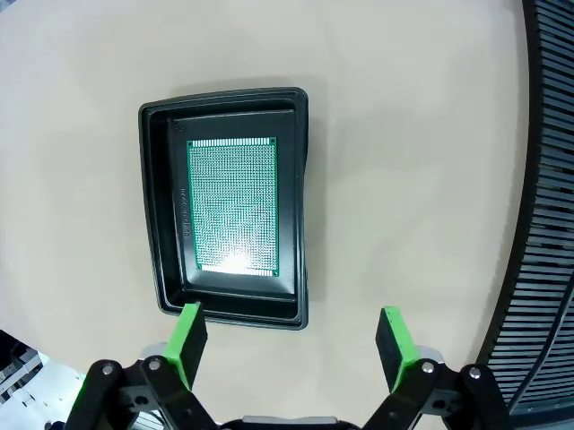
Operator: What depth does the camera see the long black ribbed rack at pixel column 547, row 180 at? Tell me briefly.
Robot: 7.6 in, roughly.
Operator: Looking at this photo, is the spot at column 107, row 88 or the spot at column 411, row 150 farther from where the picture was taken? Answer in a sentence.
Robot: I think the spot at column 107, row 88.
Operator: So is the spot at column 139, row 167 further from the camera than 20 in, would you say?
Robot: No.
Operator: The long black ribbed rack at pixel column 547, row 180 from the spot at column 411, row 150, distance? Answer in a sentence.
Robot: My estimate is 4.7 in.
